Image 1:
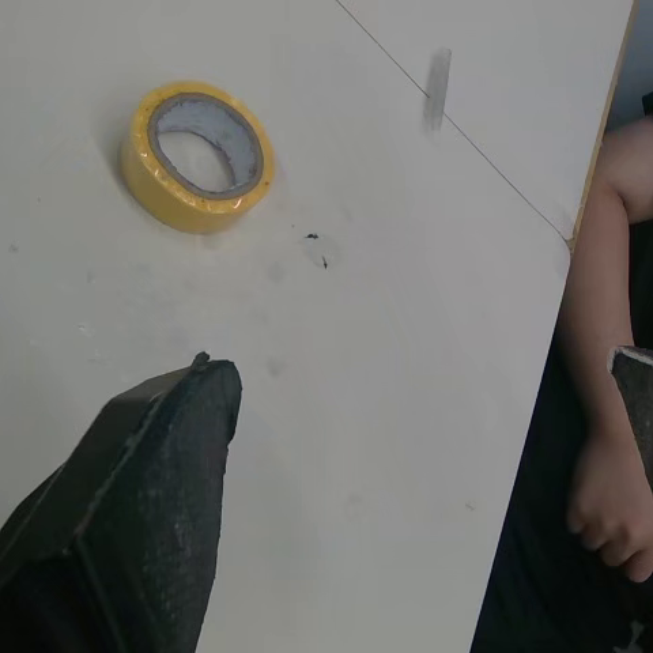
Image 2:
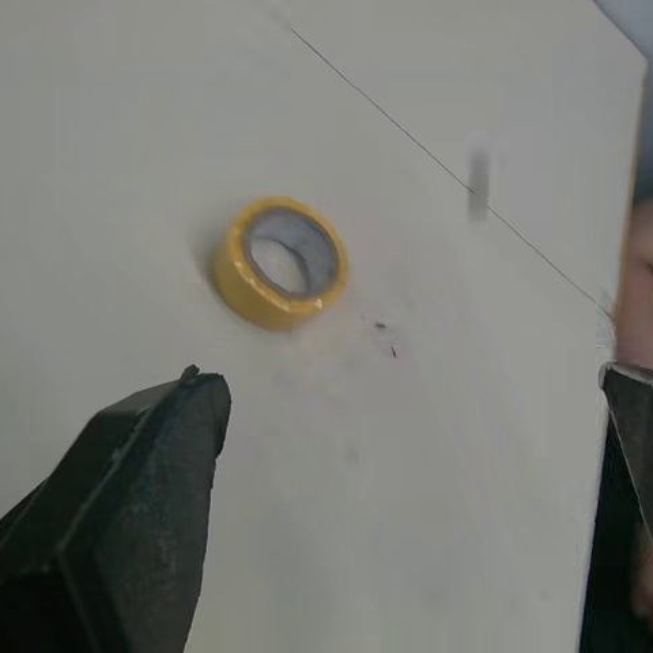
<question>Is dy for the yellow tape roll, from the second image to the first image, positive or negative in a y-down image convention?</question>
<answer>Negative.</answer>
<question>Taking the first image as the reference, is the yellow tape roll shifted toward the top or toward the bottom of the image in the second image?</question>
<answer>Toward the bottom.</answer>
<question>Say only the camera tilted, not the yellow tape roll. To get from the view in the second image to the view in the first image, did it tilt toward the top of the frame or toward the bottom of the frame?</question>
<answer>Toward the bottom of the frame.</answer>
